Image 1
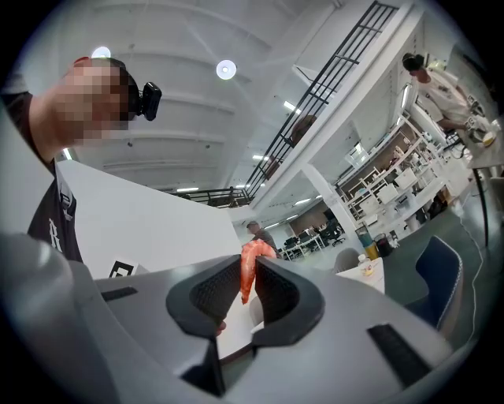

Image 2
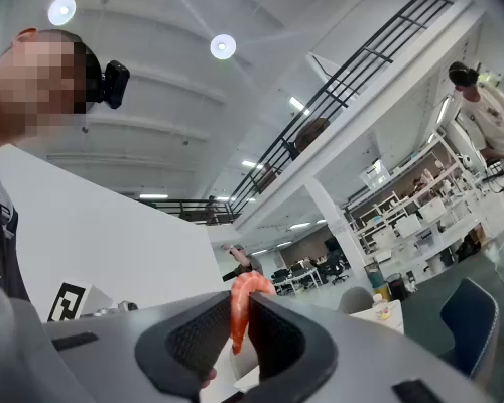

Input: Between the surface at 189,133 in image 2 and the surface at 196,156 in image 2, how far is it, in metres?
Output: roughly 1.02 m
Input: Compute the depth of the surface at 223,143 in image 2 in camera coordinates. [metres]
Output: roughly 5.38 m
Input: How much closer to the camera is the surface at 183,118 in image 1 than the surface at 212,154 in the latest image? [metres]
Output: 2.18 m
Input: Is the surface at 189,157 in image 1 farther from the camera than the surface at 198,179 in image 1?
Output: no
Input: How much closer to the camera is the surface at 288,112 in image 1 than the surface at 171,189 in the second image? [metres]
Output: 1.46 m
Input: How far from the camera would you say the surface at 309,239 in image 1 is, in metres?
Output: roughly 5.63 m
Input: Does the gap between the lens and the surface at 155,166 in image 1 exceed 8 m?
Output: no
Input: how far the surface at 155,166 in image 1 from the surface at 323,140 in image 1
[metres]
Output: roughly 6.32 m
